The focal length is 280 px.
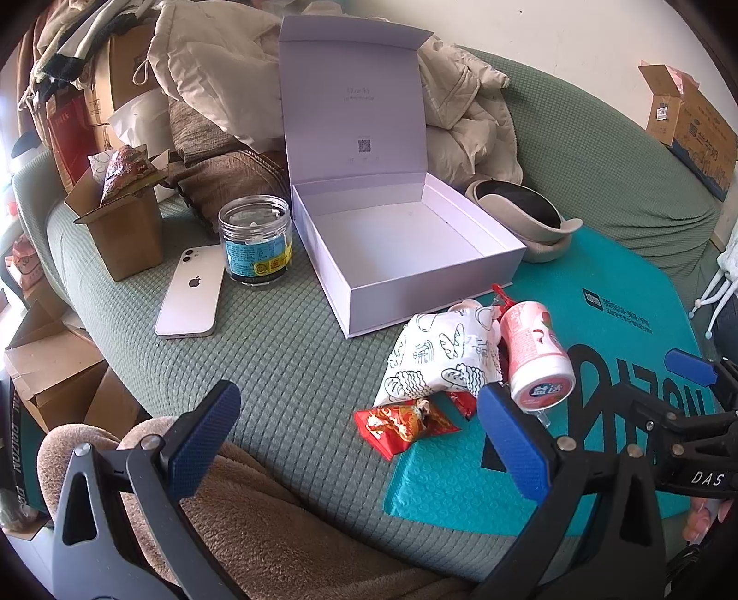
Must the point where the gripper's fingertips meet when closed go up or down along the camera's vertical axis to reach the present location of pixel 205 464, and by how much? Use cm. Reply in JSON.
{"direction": "down", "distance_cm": 2.1}

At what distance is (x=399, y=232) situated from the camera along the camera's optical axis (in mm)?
386

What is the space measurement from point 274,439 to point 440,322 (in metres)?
0.160

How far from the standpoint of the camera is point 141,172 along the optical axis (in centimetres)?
22.3

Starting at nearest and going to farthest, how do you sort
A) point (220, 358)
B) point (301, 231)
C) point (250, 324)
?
point (220, 358)
point (250, 324)
point (301, 231)

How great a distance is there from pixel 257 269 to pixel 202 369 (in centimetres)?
11.5

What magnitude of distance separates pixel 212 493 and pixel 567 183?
2.640 feet

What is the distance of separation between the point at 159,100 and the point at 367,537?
0.647 meters

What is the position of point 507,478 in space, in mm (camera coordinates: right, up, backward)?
(117, -144, -168)

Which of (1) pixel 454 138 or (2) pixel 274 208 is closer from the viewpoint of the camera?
(2) pixel 274 208

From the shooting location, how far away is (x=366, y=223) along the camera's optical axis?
39.5 centimetres

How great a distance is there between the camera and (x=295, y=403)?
0.216 m

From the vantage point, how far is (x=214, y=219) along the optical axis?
14.15 inches

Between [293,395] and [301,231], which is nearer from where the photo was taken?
[293,395]

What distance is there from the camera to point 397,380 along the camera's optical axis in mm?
205

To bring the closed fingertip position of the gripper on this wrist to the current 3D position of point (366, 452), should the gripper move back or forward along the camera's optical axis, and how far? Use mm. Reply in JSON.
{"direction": "forward", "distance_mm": 61}

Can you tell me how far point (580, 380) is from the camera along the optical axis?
0.768ft

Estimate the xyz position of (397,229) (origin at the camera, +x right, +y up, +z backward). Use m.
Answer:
(0.052, 0.096, -0.390)

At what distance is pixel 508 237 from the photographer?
12.10 inches

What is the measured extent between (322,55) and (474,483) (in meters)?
0.515

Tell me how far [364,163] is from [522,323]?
306 mm

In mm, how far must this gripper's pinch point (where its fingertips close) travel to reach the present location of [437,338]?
95

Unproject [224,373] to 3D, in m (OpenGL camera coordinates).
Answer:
(-0.122, -0.068, -0.227)

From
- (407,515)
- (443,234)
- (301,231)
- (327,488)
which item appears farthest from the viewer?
(443,234)

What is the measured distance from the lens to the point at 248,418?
20.3cm

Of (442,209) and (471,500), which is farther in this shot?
(442,209)

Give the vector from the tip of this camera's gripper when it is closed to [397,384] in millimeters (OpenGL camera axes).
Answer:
(28, -30, -73)
